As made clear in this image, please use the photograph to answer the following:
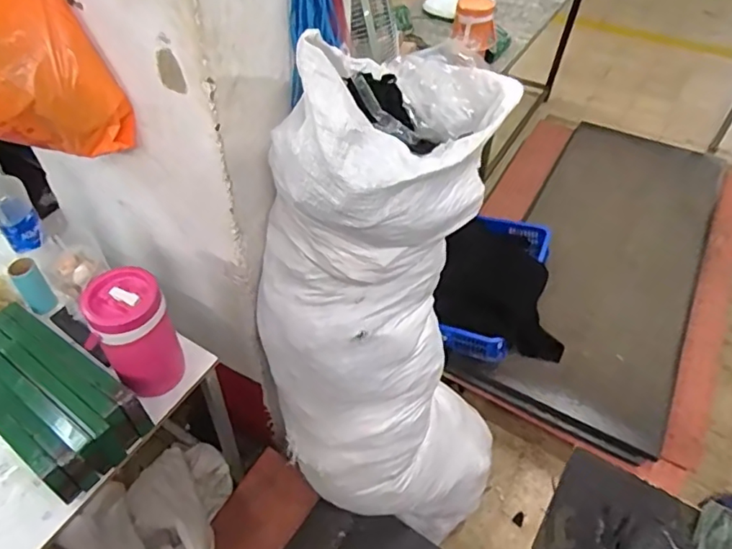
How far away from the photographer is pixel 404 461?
4.392ft

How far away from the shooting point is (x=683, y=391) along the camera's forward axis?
1.82 m

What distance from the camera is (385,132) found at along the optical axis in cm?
86.4

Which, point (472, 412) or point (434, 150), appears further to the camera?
point (472, 412)

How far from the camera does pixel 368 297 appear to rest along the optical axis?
109.5cm

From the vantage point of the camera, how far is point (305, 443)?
131.7cm

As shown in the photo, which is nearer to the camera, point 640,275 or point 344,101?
point 344,101

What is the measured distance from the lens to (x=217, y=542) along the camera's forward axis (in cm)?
151.2

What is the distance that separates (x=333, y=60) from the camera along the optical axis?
31.71 inches

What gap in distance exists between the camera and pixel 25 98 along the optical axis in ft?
2.67

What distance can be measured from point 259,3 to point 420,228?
0.44 m

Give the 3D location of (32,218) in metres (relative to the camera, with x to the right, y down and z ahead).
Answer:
(-0.725, -0.121, 1.126)

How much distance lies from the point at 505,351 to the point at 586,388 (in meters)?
0.26

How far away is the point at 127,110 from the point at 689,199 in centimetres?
224.1

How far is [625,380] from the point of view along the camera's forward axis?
1812 mm

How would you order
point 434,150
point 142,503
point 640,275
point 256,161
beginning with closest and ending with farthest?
point 434,150 < point 256,161 < point 142,503 < point 640,275

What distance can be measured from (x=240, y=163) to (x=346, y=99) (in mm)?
311

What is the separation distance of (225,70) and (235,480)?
1.22 m

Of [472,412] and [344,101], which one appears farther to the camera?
[472,412]

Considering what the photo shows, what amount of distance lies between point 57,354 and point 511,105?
3.243 feet

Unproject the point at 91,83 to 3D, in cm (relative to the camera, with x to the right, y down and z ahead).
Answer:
(-46.1, -32.0, 87.4)

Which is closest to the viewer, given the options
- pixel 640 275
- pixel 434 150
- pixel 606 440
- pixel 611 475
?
pixel 611 475

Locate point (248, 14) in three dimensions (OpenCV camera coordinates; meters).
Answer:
(-0.186, -0.407, 0.839)
